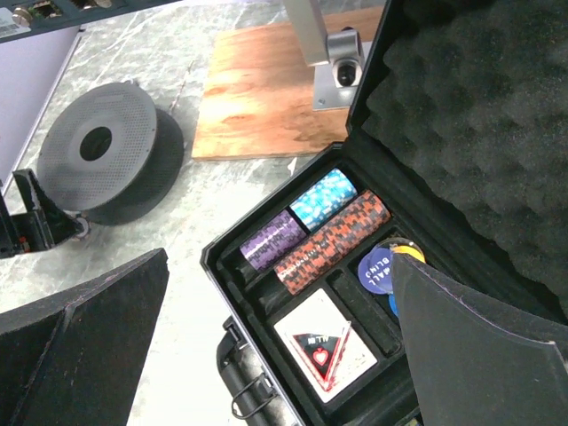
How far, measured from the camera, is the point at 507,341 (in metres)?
0.068

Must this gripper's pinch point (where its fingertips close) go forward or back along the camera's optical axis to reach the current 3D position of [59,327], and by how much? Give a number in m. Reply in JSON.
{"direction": "back", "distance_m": 0.066}

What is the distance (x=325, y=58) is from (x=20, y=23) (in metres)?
0.302

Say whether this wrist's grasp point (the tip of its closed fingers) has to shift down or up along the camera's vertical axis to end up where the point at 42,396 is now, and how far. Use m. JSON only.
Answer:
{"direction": "down", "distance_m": 0.019}

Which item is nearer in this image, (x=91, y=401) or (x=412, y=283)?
(x=91, y=401)

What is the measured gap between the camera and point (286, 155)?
50.1 cm

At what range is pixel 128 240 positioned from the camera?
54.2cm

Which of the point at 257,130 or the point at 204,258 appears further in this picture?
the point at 257,130

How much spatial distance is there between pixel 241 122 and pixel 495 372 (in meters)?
0.499

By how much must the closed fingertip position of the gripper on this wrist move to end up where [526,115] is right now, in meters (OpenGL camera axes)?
(0.183, 0.090, -0.130)

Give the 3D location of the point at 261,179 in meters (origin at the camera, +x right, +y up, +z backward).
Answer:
(-0.030, 0.044, -0.507)

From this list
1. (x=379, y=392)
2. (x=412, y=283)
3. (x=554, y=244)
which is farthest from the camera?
(x=379, y=392)

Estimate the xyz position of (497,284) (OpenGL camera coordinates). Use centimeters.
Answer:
(18.2, -6.1, -32.4)

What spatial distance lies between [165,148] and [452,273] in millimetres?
394

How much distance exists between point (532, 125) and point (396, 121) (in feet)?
0.430

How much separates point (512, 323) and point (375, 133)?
0.352 metres

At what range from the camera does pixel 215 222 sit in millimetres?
507

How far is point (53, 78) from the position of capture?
2.540ft

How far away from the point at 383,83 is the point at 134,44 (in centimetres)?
50.9

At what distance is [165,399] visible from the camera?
1.468ft

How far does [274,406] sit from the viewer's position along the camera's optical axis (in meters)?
0.402

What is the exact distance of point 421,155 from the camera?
1.214 feet

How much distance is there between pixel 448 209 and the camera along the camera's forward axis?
37.4 centimetres

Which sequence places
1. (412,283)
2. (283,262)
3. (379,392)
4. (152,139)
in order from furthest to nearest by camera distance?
(152,139) > (283,262) > (379,392) > (412,283)

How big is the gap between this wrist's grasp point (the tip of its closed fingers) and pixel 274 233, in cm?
27.4

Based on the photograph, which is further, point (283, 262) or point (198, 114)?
point (198, 114)

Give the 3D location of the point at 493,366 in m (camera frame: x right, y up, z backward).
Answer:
(0.040, -0.030, -0.073)
